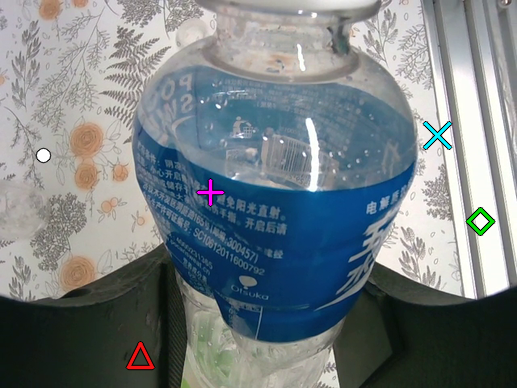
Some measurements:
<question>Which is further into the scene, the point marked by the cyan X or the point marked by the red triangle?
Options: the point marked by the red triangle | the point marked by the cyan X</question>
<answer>the point marked by the cyan X</answer>
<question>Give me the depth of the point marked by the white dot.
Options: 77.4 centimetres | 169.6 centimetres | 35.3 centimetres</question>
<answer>35.3 centimetres</answer>
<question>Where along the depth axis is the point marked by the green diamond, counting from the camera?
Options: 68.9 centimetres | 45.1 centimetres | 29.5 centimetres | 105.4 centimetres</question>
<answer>29.5 centimetres</answer>
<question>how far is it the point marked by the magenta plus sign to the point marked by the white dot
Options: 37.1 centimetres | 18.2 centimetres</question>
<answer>37.1 centimetres</answer>
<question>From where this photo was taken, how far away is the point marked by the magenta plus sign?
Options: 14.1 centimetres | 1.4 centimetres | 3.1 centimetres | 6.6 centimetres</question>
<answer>6.6 centimetres</answer>
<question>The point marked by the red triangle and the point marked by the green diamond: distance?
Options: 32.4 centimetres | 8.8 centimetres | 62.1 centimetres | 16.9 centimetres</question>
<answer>32.4 centimetres</answer>
